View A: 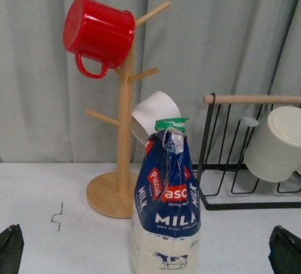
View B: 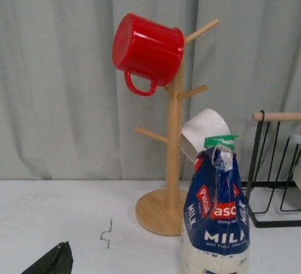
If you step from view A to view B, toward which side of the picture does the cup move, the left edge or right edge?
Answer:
right edge
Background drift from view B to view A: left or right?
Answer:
left
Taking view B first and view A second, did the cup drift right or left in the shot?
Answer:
left
